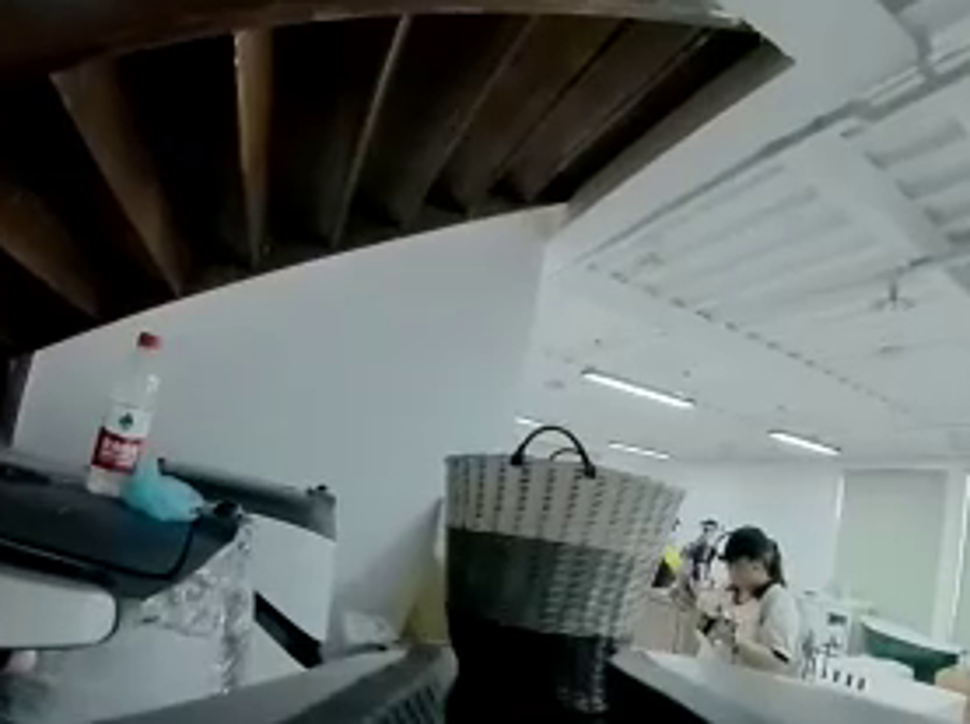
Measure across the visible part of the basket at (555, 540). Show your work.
True span ≈ 35.5 cm
Opposite edges: (450, 538), (636, 608)
Span in the image = sqrt((636 - 450)^2 + (608 - 538)^2) = 199 px
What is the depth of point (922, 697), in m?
2.73
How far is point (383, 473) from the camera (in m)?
1.96
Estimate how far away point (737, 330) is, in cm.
354.0
